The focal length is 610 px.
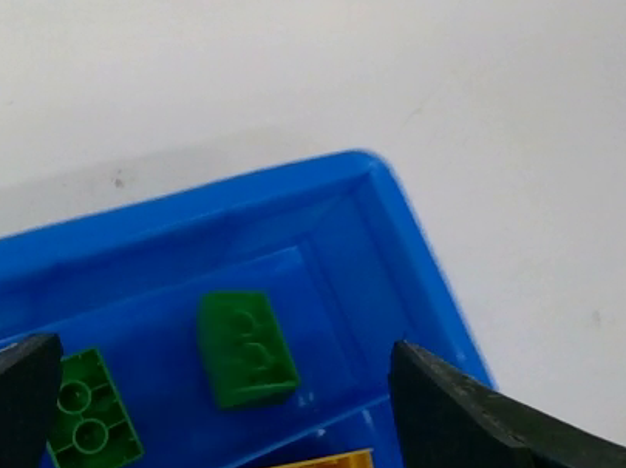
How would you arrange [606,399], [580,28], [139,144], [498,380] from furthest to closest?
[580,28], [606,399], [498,380], [139,144]

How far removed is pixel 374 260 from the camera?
25.0cm

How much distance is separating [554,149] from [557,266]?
0.08 meters

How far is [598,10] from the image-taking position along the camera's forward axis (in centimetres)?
47.5

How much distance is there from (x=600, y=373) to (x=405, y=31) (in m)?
0.23

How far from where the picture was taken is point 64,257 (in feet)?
0.60

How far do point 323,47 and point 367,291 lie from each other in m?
0.17

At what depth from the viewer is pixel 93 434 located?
0.709 ft

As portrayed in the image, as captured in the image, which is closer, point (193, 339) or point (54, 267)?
point (54, 267)

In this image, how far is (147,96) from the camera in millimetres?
308

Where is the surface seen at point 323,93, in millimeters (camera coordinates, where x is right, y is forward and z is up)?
(5, 352, 79)

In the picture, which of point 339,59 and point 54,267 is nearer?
point 54,267

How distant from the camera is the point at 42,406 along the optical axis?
130 mm

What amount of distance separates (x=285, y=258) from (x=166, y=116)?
3.73 inches

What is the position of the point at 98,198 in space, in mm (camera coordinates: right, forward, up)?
(-101, 279, 17)

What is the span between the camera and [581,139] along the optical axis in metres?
0.42

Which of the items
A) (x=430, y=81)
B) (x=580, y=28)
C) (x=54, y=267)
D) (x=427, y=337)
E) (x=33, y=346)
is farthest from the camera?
(x=580, y=28)

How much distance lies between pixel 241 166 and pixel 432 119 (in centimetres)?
12.6

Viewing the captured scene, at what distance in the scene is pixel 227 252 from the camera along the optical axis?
26.2 cm

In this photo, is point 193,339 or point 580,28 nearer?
point 193,339

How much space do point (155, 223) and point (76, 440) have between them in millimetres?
88

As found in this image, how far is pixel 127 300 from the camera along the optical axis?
0.26 metres

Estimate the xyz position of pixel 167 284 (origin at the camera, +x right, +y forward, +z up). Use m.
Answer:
(-0.066, 0.268, -0.023)
